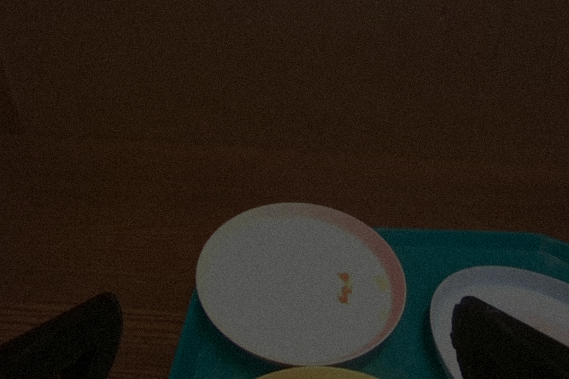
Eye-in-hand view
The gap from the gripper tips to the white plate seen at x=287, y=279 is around two hundred thirty-six millimetres.
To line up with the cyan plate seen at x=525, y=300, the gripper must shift right.
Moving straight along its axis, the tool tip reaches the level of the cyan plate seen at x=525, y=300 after one hundred seventy-three millimetres.
